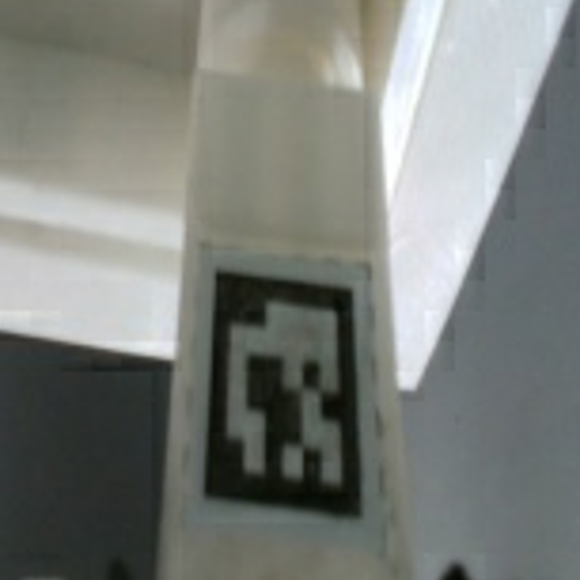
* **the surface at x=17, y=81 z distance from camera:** 13.8 centimeters
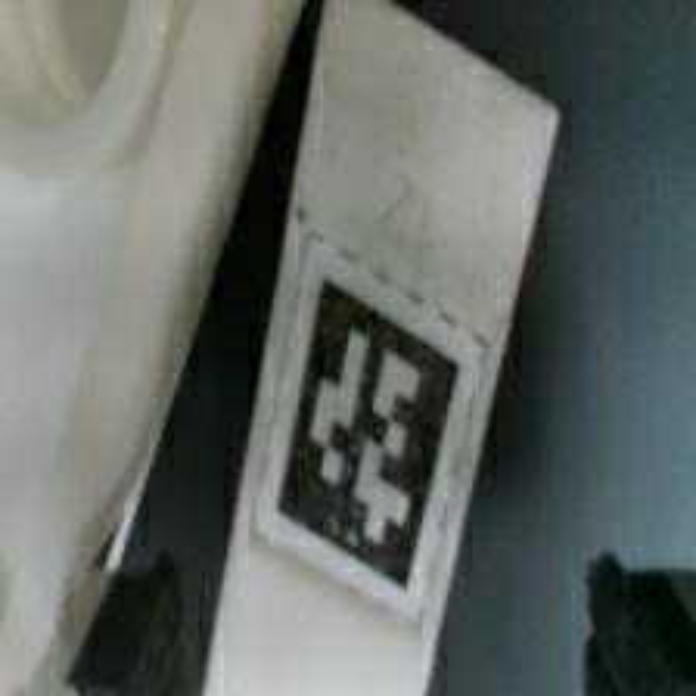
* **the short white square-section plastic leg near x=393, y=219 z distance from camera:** 6.4 centimeters
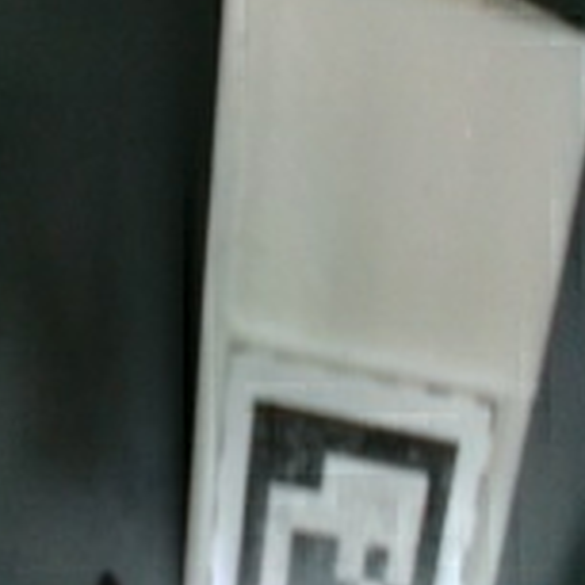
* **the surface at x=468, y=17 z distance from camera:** 5.0 centimeters
